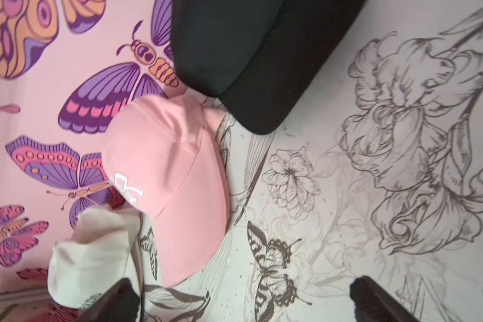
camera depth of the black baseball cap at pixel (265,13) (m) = 0.227
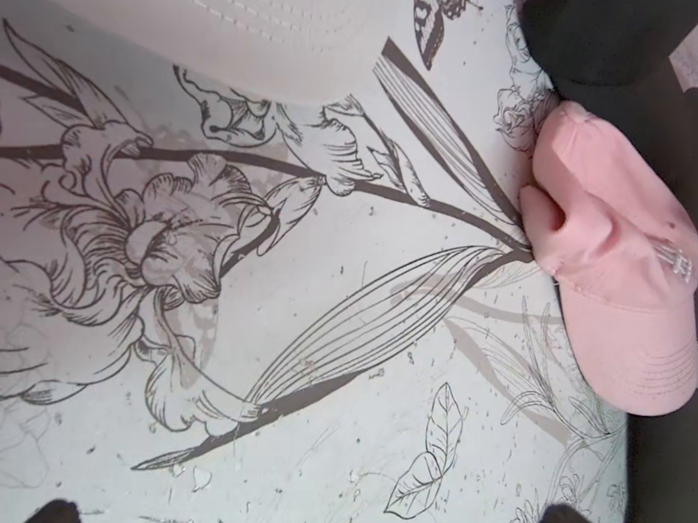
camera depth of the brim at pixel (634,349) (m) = 0.302
